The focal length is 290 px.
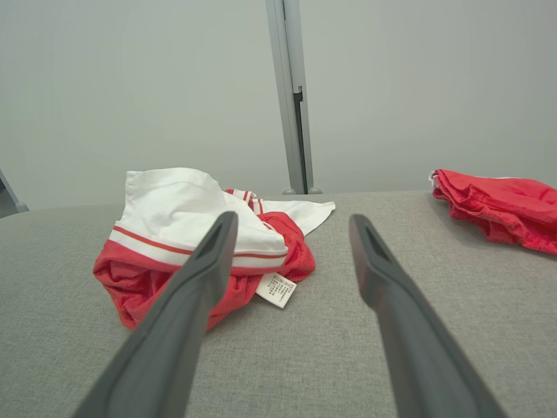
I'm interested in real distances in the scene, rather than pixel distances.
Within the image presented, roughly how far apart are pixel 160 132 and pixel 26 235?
0.39m

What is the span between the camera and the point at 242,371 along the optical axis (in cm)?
20.5

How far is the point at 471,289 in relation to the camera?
0.767 ft

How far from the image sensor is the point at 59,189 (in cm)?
93.5

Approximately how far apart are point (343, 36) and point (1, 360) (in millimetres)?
691

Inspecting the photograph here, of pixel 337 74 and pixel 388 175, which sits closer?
pixel 337 74

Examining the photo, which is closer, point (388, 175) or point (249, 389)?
point (249, 389)

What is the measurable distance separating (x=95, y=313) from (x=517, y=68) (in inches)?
31.44

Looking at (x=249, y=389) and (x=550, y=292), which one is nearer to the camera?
(x=249, y=389)

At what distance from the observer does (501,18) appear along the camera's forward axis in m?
0.49

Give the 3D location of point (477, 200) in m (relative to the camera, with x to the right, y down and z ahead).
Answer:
(0.205, -0.009, 0.277)

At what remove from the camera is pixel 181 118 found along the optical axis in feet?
2.39

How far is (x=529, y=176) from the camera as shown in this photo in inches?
24.22

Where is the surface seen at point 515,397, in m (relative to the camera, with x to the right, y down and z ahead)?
(0.148, 0.118, 0.162)

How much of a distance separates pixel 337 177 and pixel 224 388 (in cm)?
59.5

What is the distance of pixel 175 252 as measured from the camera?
214 millimetres

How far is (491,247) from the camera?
0.906 feet

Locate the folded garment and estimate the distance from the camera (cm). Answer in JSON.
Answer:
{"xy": [525, 212], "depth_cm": 25.9}
